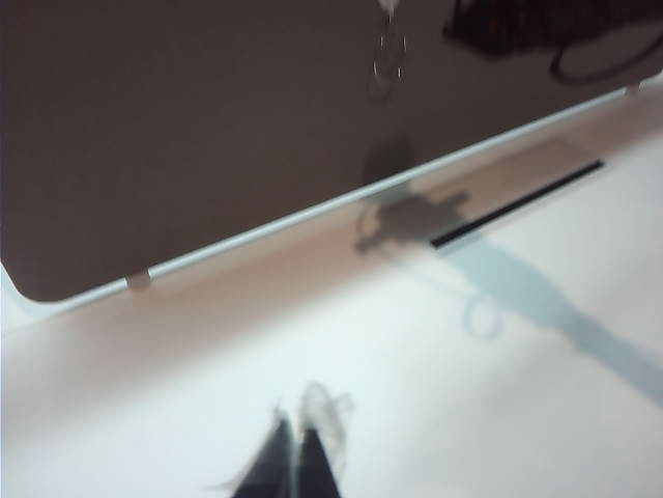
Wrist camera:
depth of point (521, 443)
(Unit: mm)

397 millimeters.

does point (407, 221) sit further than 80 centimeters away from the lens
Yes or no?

No.

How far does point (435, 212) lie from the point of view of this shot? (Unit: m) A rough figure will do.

0.64 meters.

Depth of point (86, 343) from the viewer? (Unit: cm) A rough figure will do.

46 centimeters.

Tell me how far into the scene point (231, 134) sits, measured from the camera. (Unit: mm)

463 millimeters.

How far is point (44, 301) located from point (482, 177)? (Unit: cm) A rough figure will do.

58 centimeters.

